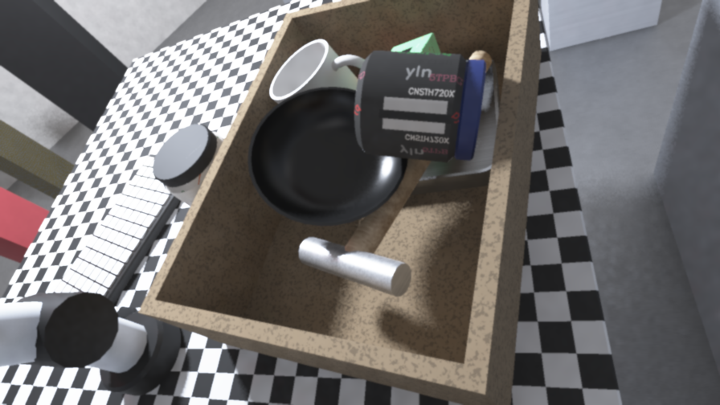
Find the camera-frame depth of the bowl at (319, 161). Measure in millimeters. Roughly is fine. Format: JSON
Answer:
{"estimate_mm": 409}
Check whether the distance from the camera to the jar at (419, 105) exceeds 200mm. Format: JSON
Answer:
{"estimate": true}
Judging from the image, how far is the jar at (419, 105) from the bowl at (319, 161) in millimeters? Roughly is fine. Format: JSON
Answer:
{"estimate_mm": 140}
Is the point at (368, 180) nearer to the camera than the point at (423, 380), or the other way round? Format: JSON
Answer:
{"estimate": "point at (423, 380)"}
